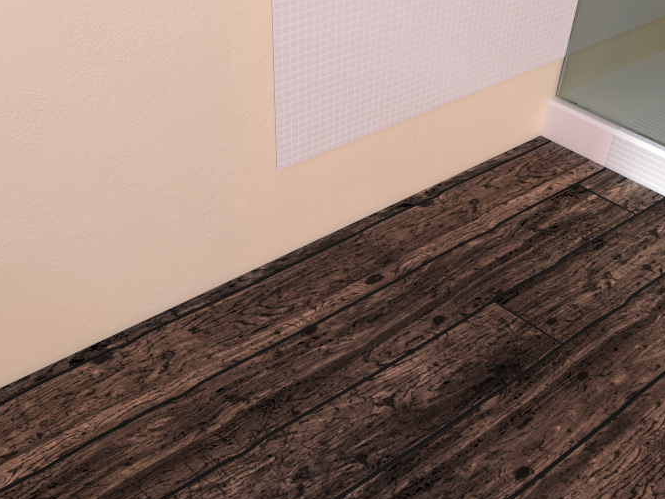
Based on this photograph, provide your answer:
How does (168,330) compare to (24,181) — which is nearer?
(24,181)

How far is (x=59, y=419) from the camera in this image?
1.80m

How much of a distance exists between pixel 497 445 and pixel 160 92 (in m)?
0.95

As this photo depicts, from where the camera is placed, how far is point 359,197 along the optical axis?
2317 mm

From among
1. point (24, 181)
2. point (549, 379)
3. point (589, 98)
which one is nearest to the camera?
point (24, 181)

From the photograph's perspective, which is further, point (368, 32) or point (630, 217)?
point (630, 217)

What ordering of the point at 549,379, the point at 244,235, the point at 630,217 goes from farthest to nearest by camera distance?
the point at 630,217
the point at 244,235
the point at 549,379

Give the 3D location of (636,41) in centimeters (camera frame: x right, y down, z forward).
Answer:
(83, -57, 240)

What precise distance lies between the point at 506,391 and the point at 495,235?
0.57 m

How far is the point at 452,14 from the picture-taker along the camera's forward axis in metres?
2.17

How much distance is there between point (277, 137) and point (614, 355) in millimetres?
904

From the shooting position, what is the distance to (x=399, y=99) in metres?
2.20

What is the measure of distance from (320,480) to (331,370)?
295 mm

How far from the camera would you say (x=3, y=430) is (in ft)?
5.82

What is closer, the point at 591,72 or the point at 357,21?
the point at 357,21

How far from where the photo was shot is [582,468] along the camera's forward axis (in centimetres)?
171

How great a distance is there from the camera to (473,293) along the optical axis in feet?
7.00

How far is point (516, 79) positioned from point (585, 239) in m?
0.51

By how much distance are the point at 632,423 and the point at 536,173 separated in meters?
0.98

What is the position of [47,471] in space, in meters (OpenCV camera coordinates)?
(-0.54, 0.42, 1.69)

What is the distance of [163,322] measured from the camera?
2.03m

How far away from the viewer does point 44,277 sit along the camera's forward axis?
5.83 feet

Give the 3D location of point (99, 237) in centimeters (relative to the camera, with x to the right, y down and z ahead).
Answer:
(-46, -2, 181)
